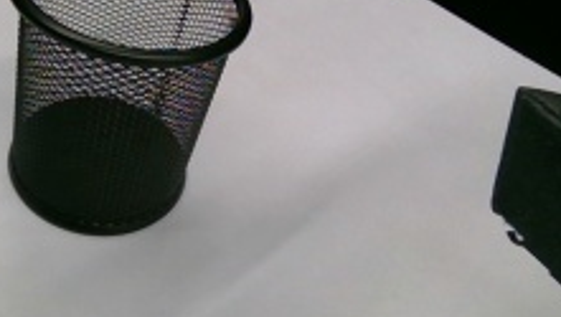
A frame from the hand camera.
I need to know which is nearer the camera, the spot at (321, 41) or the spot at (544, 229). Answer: The spot at (544, 229).
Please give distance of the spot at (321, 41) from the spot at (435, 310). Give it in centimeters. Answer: About 20.8 cm.
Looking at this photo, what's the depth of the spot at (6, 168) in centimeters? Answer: About 23.6 cm.
